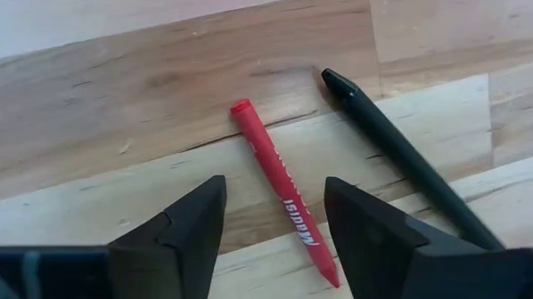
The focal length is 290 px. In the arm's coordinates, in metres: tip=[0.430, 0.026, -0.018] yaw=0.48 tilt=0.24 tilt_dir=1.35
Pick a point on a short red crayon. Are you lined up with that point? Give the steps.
Short red crayon: pixel (290, 196)
Spot straight below the gripper: (279, 191)
Error right in the image: about 0.002 m
Error up in the image: about 0.001 m
Image right, in the arm's axes = (cos(yaw), sin(yaw)) = (cos(0.48), sin(0.48)) = (0.887, 0.462)
Image up, in the arm's axes = (-sin(yaw), cos(yaw)) = (-0.462, 0.887)
Move = error right * image right + error up * image up = 0.002 * (0.887, 0.462) + 0.001 * (-0.462, 0.887) = (0.001, 0.002) m
Target = tip + move = (0.430, 0.026) + (0.001, 0.002) = (0.431, 0.028) m
Distance to move = sqrt(0.001^2 + 0.002^2) = 0.002 m
Lined up (within 0.02 m)? 0.002 < 0.02, so yes
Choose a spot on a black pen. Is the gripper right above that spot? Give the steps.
Black pen: pixel (401, 157)
Spot straight below the gripper: (279, 191)
Error right in the image: about 0.043 m
Error up in the image: about 0.014 m
Image right, in the arm's axes = (cos(yaw), sin(yaw)) = (cos(0.48), sin(0.48)) = (0.887, 0.462)
Image up, in the arm's axes = (-sin(yaw), cos(yaw)) = (-0.462, 0.887)
Move = error right * image right + error up * image up = 0.043 * (0.887, 0.462) + 0.014 * (-0.462, 0.887) = (0.032, 0.032) m
Target = tip + move = (0.430, 0.026) + (0.032, 0.032) = (0.462, 0.058) m
Distance to move = sqrt(0.032^2 + 0.032^2) = 0.045 m
Lined up (within 0.02 m)? 0.045 >= 0.02, so no
